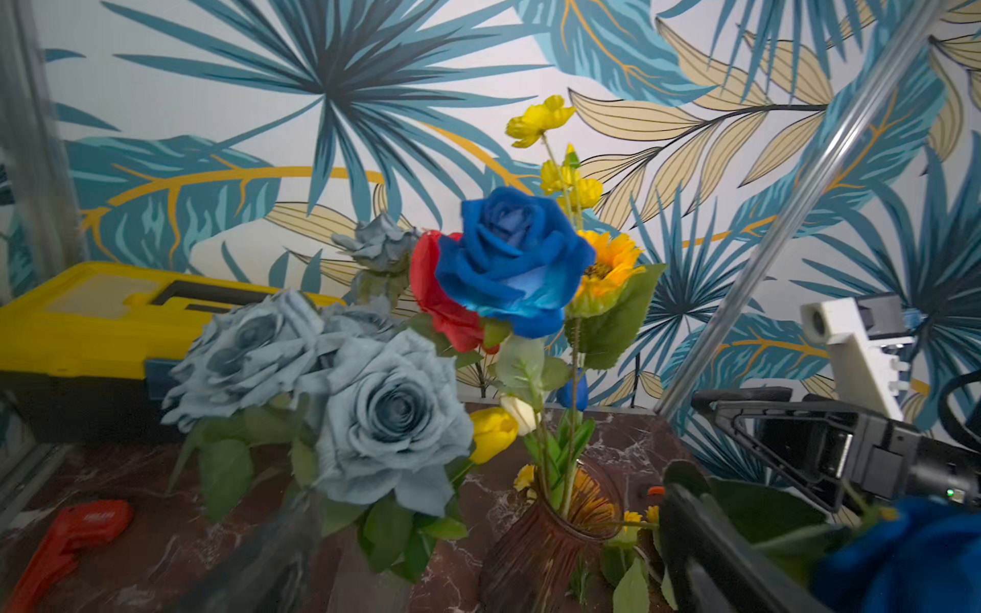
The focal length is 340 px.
If the amber ribbed vase were perfectly sharp in this shot, would any blur on the red rose at (458, 322) come from it being behind the focus or in front of the focus?
in front of the focus
Would a small move of the gripper to the camera's left take it farther from the amber ribbed vase?
yes
A time-of-flight sensor at the camera times light round trips. Which gives the longer round trip: the red rose at (458, 322) or the amber ribbed vase?
the amber ribbed vase
